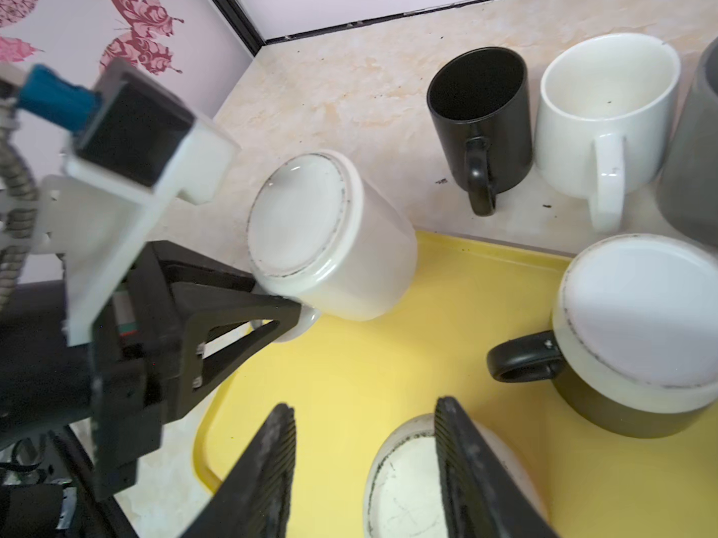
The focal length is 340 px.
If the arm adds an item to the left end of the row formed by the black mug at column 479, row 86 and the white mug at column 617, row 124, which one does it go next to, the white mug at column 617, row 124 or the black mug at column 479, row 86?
the black mug

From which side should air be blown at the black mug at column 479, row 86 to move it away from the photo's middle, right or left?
left

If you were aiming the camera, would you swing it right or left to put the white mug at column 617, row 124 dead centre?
right

